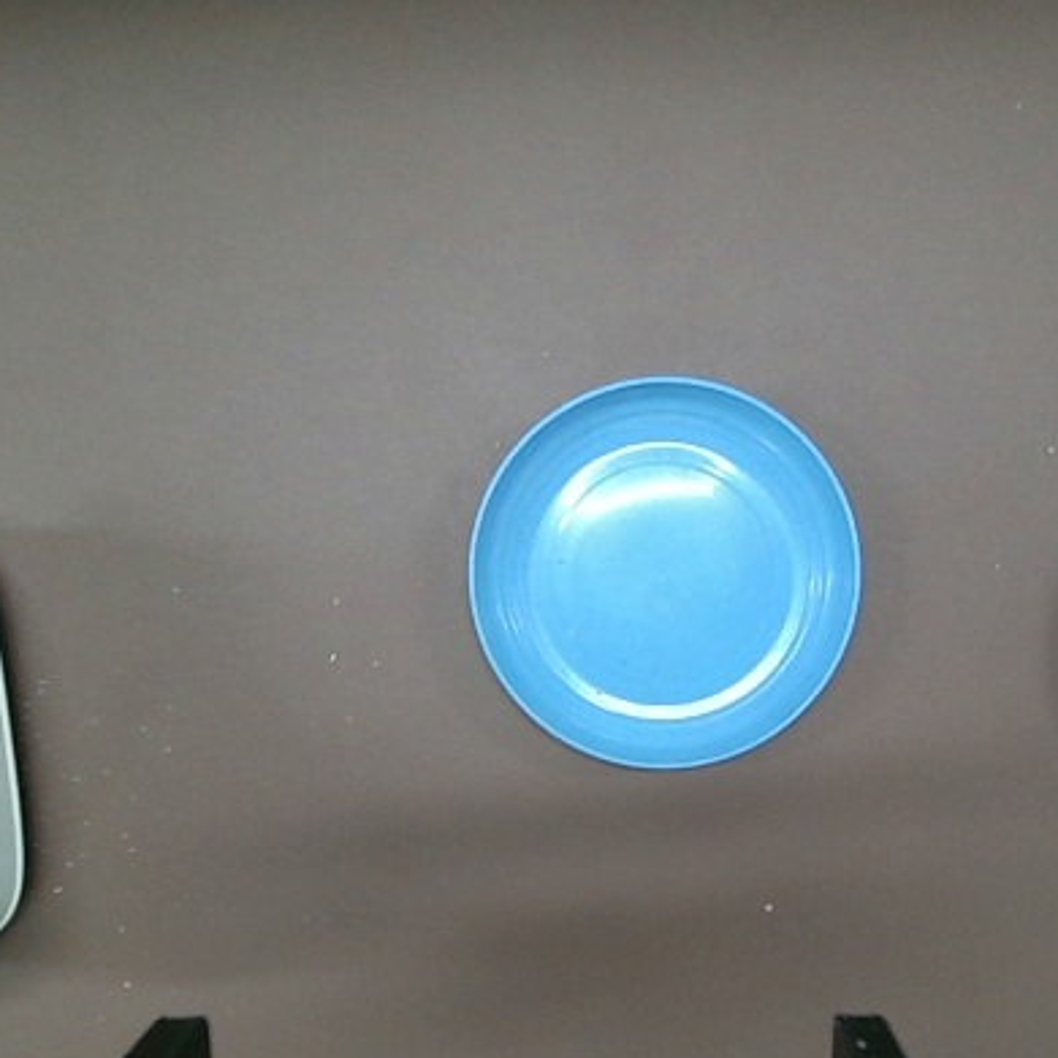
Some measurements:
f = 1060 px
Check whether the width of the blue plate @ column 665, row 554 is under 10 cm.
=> Nope.
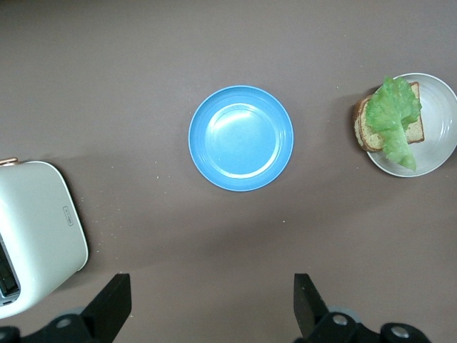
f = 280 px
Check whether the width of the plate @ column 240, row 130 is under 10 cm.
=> Nope.
